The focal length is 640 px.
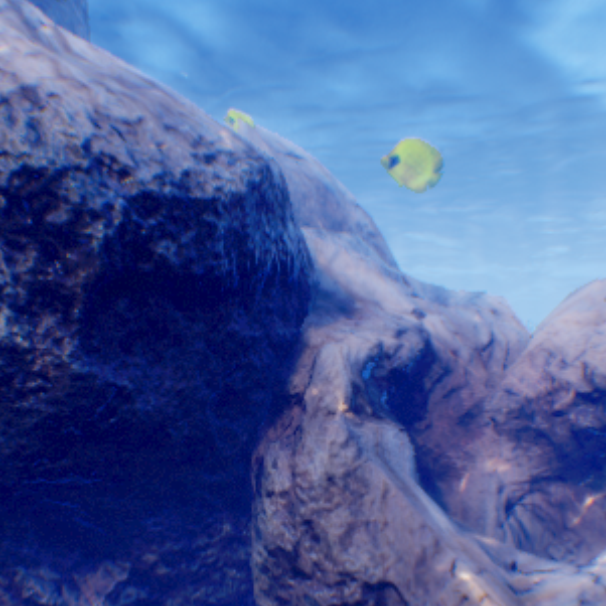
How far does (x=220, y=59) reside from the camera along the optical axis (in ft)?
55.3

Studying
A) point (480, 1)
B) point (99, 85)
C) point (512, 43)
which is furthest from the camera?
point (512, 43)

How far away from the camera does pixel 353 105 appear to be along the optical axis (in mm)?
19329

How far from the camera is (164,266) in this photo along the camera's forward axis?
397 centimetres

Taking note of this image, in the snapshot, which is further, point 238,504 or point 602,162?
point 602,162

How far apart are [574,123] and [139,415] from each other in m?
18.9

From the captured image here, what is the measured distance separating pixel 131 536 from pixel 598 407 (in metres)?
4.25

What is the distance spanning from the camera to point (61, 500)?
4.71m

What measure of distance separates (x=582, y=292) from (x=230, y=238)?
3.98 metres

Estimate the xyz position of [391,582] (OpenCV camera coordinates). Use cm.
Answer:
(64, 203, 440)

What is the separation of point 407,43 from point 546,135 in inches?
288

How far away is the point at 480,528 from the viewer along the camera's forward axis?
5.64 meters

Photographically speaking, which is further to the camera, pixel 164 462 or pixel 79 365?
pixel 164 462

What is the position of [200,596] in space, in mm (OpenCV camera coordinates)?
(-917, 2623, 5325)

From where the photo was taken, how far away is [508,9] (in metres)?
14.3

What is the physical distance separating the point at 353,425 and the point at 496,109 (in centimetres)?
1645

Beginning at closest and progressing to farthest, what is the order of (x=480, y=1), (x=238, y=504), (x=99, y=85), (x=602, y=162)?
1. (x=99, y=85)
2. (x=238, y=504)
3. (x=480, y=1)
4. (x=602, y=162)

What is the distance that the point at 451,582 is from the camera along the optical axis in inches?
165

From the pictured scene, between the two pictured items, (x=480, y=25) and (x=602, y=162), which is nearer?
(x=480, y=25)

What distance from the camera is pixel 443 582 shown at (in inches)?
167

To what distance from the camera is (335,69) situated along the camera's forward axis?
56.4 ft

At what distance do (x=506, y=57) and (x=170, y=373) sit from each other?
47.3ft

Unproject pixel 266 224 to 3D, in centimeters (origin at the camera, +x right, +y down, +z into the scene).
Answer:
(-27, -51, 475)
